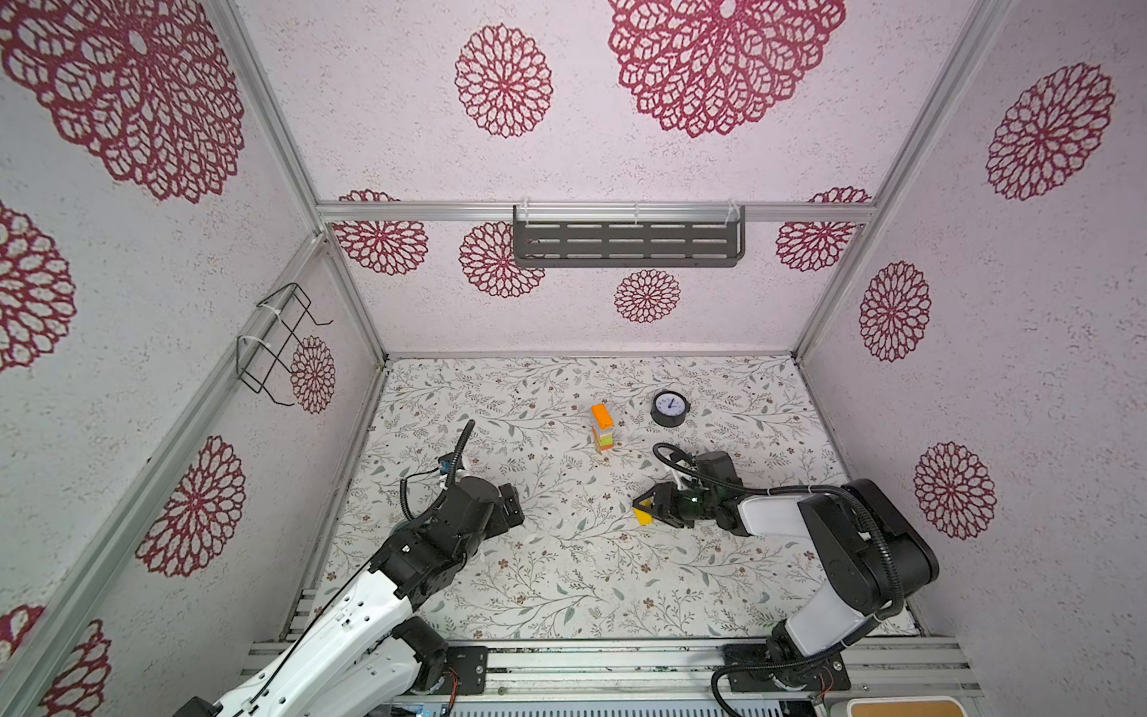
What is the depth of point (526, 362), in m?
1.225
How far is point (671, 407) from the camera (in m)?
1.095
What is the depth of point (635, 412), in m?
1.119
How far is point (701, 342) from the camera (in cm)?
127.0
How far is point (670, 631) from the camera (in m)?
0.796
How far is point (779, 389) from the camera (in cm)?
117.0
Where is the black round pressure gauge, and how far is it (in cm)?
(670, 408), 109.3 cm
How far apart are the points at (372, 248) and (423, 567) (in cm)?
79.7
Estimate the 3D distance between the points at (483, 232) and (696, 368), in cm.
65.1
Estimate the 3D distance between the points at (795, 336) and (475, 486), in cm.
104.0
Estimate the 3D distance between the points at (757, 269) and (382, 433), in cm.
99.7
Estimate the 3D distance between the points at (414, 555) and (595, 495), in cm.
49.7
